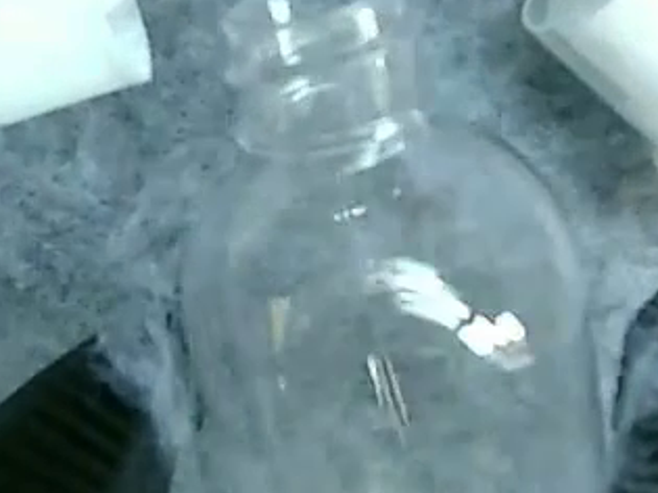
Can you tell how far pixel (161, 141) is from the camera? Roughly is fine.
5 inches.
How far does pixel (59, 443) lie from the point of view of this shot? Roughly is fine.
4 inches.
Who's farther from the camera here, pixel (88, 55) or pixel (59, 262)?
Pixel (59, 262).
